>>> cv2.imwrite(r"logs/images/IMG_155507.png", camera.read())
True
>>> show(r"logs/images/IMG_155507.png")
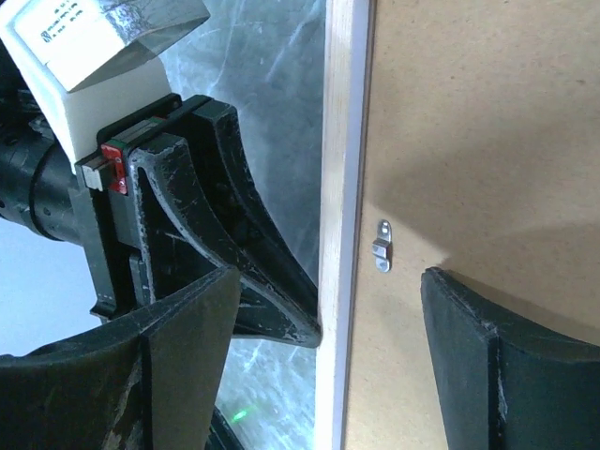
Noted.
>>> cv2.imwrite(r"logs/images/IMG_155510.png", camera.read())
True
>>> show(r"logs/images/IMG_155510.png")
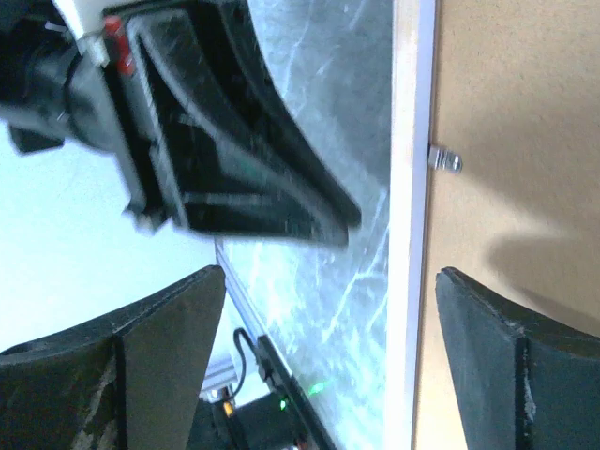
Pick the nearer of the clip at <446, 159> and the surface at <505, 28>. the surface at <505, 28>
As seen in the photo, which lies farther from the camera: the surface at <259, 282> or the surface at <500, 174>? the surface at <259, 282>
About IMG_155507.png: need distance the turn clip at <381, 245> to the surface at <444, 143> about 0.051m
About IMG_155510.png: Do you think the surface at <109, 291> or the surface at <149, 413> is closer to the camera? the surface at <149, 413>
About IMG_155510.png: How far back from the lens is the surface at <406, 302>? about 0.185m
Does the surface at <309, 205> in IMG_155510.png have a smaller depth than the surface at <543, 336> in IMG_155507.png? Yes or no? no
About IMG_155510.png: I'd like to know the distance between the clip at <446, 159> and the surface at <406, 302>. about 0.070m
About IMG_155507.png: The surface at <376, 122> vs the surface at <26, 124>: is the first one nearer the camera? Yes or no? yes
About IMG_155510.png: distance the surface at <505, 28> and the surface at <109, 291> about 0.630m
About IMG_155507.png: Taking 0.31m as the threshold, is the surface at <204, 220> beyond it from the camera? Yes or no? no
